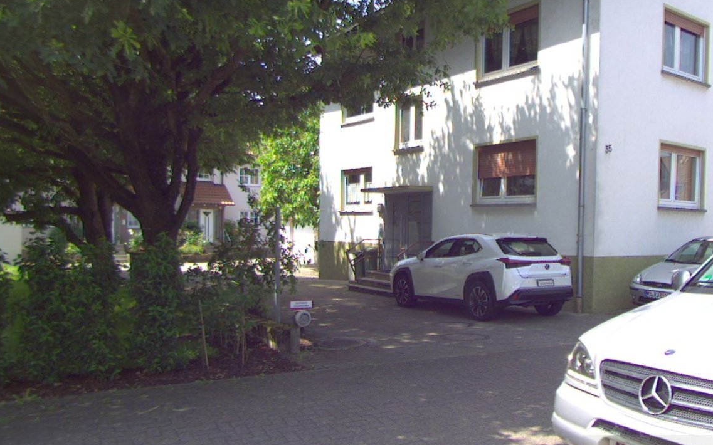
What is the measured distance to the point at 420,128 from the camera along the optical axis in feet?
52.0

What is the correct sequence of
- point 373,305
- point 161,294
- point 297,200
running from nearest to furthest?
point 161,294
point 373,305
point 297,200

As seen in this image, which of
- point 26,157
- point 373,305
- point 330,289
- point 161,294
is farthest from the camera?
point 26,157

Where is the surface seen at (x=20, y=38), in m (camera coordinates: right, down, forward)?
(-2.23, -1.18, 4.43)

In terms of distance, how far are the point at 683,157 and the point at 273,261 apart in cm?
1174

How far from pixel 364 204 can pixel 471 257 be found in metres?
8.82

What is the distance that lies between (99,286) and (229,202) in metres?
35.7

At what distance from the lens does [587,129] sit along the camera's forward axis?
11477mm

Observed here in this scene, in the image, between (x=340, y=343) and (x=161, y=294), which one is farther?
(x=340, y=343)

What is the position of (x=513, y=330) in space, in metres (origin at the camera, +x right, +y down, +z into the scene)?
(2.29, 1.50, 8.71)

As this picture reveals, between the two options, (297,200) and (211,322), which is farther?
(297,200)

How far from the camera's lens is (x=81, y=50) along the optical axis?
15.8ft

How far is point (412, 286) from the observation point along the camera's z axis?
12544mm

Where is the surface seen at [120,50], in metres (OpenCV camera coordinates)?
(-1.62, -1.14, 4.51)

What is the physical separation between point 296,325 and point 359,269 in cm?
976

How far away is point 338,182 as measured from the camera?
2073cm

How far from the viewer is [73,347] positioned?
19.8 ft

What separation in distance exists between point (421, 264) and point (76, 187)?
1113 centimetres

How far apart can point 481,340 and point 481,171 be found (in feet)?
22.7

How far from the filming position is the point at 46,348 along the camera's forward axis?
5.91 m

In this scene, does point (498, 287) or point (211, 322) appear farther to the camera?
point (498, 287)

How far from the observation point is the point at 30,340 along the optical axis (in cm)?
586

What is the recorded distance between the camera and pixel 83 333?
609cm
